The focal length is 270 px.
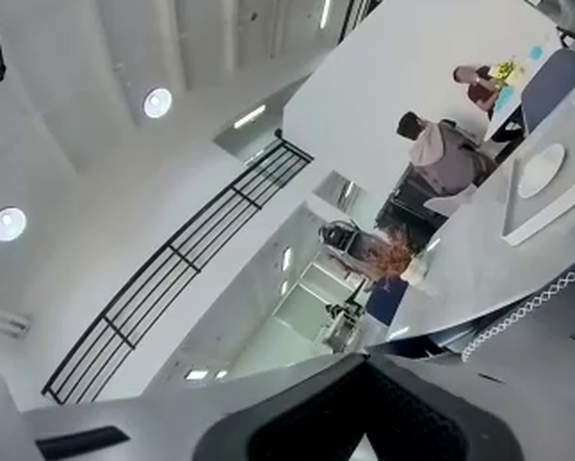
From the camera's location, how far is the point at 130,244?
181.03 inches

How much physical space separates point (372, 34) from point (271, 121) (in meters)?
3.38

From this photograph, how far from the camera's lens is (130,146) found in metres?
5.34

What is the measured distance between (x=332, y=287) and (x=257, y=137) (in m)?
3.61

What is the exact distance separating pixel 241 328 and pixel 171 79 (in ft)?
17.41

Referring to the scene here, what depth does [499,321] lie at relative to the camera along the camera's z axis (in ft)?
0.79

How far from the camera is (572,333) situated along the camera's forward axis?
18.8 cm

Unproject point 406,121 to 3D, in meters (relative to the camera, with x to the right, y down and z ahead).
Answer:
(0.957, -0.925, 1.999)

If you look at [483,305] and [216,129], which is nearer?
[483,305]

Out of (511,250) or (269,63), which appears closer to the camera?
(511,250)

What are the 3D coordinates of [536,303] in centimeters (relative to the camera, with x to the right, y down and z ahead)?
(25.2, 8.0, 19.7)

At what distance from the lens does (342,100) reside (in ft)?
12.50

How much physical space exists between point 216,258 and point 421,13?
452.2cm

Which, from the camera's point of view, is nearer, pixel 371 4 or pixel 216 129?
pixel 371 4

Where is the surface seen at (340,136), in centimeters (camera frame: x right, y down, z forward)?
(83.6, -157.6, 428.2)

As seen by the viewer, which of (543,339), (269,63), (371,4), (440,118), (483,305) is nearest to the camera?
(543,339)

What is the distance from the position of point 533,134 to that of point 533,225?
460 millimetres

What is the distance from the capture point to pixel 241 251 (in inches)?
182.49

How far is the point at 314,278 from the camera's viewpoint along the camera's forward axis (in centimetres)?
583.4

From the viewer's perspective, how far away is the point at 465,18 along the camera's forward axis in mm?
1956

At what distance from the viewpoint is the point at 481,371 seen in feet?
0.97

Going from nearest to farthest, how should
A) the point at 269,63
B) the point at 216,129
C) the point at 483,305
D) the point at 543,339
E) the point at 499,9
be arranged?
the point at 543,339, the point at 483,305, the point at 499,9, the point at 216,129, the point at 269,63

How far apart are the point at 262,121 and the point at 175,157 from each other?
2006mm
